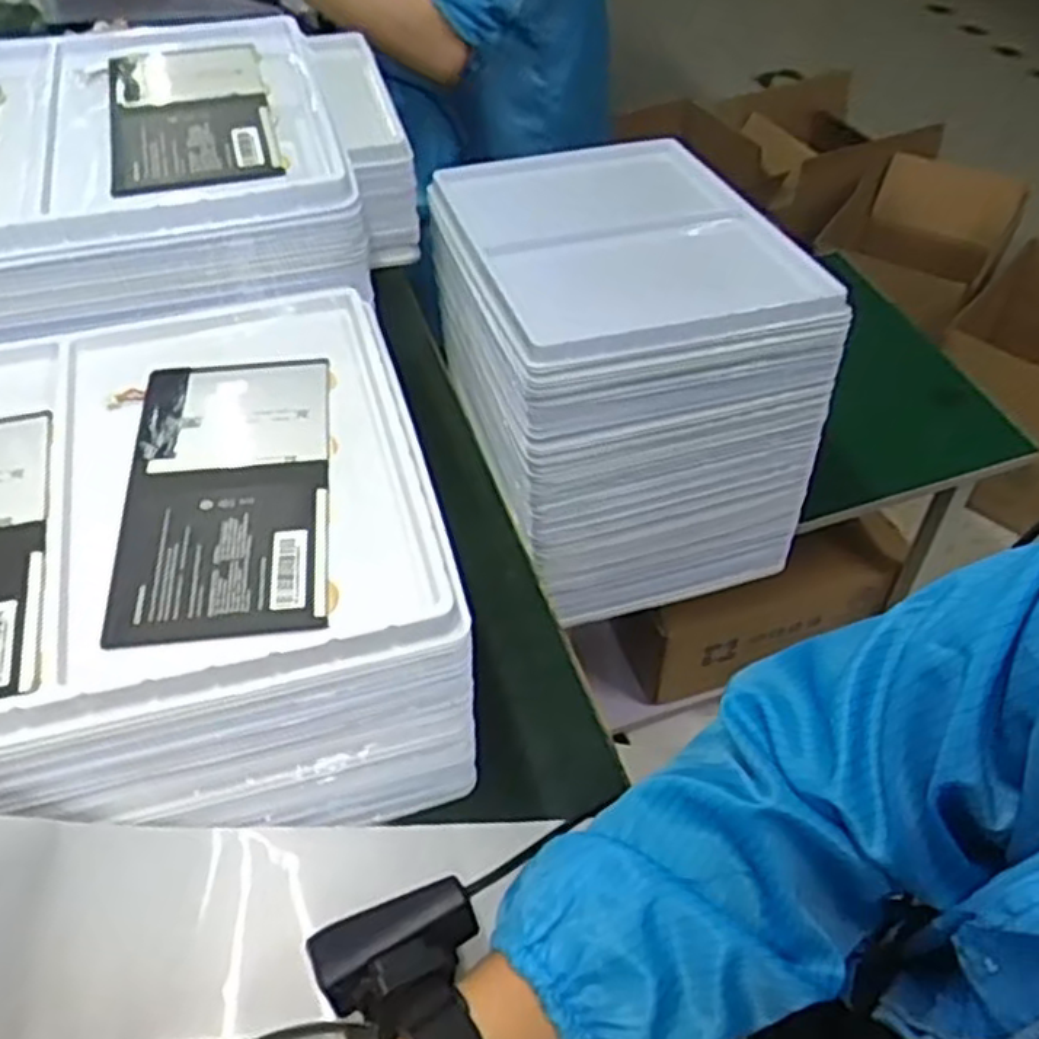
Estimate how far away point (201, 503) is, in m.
0.44
